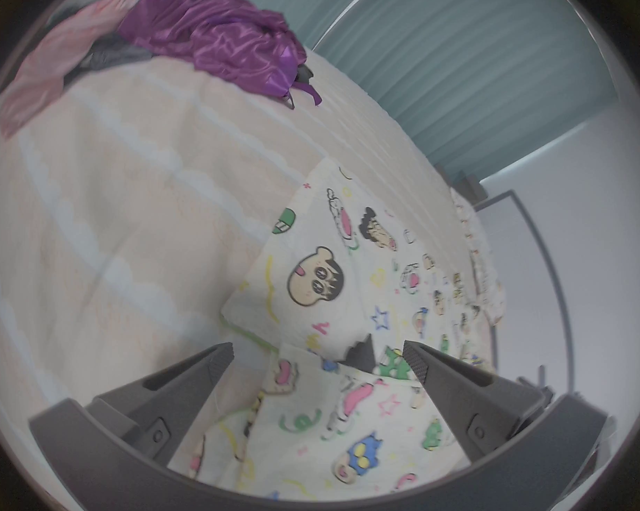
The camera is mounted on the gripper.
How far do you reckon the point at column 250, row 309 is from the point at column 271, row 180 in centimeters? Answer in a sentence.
From the point at column 250, row 309 to the point at column 271, row 180 it is 10.7 centimeters.
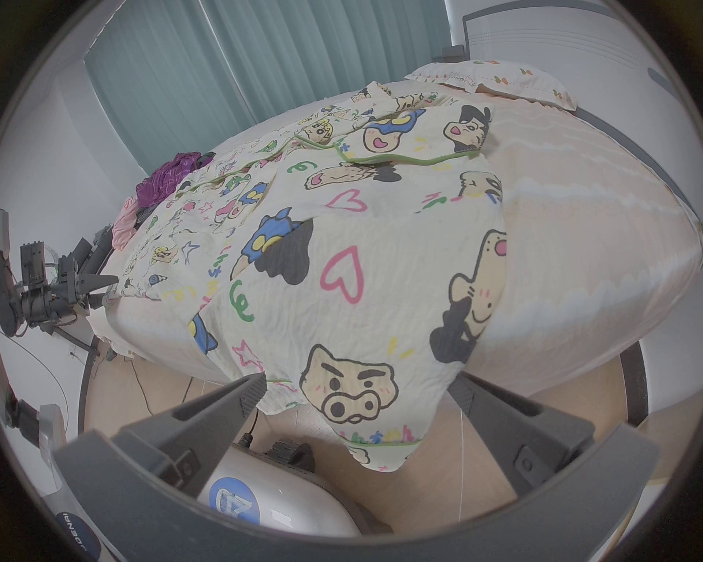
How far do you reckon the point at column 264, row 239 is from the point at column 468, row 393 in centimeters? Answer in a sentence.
From the point at column 264, row 239 to the point at column 468, row 393 it is 12.6 centimeters.
